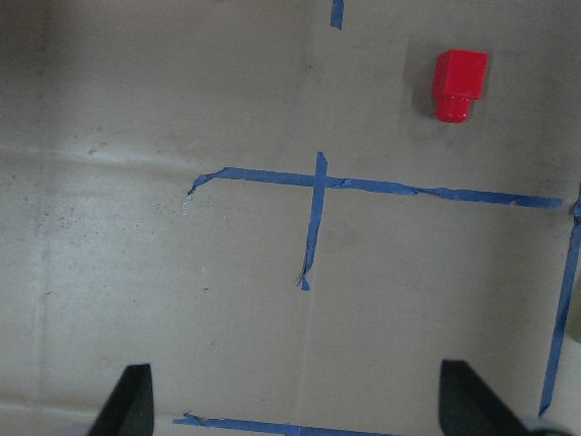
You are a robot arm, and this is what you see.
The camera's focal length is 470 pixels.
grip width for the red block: 0.04 m
